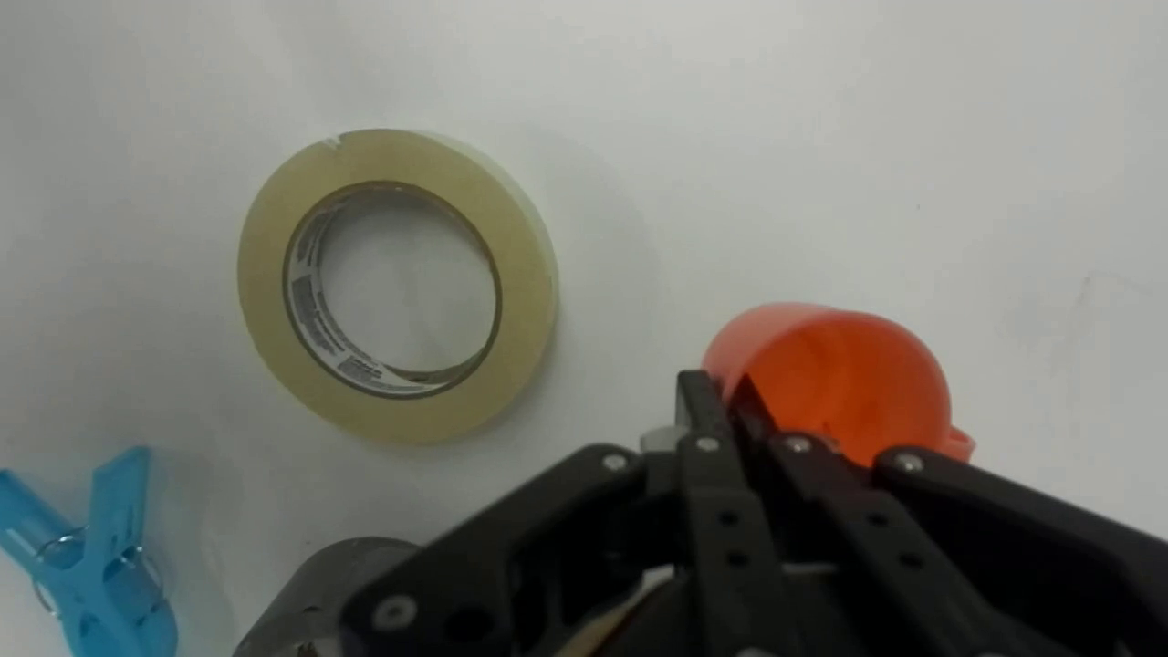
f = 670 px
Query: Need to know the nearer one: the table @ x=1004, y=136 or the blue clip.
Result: the table
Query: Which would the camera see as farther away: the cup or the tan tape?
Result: the tan tape
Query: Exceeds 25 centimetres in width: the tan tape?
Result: no
